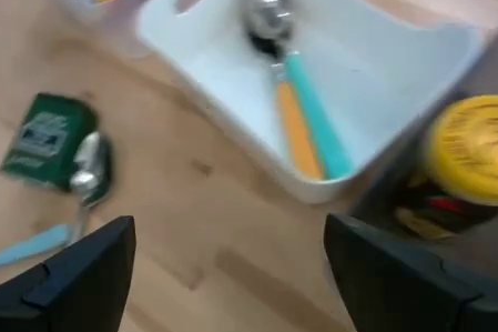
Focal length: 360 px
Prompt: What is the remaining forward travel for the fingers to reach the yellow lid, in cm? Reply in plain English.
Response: The axial distance from the jaws to the yellow lid is 4.9cm.

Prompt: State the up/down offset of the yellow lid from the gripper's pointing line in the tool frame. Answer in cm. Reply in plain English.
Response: Viewed through the wrist-mounted camera, the yellow lid is displaced vertically from the gripper's boresight by 0.9cm up.

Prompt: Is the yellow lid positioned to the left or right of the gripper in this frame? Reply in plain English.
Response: For alignment with the yellow lid, the direction of travel is right.

